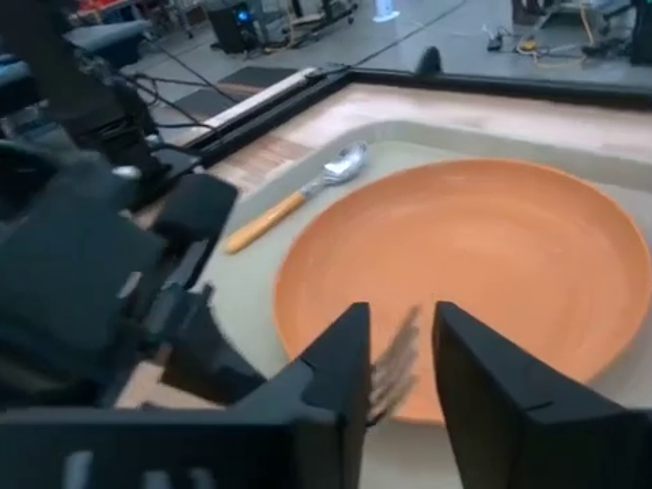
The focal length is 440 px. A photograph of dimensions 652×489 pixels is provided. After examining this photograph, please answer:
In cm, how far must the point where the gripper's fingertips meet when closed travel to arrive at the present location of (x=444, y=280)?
22.2

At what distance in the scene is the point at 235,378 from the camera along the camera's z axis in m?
0.19

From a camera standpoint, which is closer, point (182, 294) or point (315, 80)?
point (182, 294)

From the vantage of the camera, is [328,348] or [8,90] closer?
[328,348]

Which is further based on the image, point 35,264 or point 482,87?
point 482,87

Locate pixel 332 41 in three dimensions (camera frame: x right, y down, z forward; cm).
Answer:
(6.7, -201.8, 439.4)

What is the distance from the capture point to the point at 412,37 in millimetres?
3793

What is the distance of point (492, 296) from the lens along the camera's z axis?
29.4 centimetres

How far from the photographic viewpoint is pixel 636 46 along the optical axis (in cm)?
238.0

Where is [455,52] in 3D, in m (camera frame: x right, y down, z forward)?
(0.973, -1.440, 3.239)

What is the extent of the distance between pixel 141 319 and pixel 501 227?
0.28m

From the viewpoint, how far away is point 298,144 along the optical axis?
0.59 meters

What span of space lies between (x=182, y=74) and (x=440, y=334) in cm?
523.4

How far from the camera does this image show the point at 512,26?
3.36 m

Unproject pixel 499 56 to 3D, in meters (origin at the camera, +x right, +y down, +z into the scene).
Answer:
(1.192, -1.295, 2.949)

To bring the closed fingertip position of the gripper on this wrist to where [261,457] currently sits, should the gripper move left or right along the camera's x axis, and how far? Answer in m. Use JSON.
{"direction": "left", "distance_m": 0.024}

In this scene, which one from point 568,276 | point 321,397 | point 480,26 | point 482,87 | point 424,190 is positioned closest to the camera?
point 321,397

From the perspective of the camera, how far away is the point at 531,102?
503 mm

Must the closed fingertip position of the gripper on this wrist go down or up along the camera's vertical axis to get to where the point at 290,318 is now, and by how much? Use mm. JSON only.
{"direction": "down", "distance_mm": 33}

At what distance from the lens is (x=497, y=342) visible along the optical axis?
7.8 centimetres

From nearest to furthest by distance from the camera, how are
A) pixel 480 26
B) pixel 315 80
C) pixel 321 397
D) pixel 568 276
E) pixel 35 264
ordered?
pixel 321 397 < pixel 35 264 < pixel 568 276 < pixel 315 80 < pixel 480 26

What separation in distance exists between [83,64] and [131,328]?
0.42m

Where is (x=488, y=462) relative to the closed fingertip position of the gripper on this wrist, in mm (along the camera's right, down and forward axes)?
(8, 18, -36)

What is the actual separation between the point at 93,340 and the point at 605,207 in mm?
303

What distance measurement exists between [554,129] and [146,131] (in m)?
0.48

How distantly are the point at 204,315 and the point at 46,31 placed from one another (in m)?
0.39

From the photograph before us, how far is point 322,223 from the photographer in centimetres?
37.9
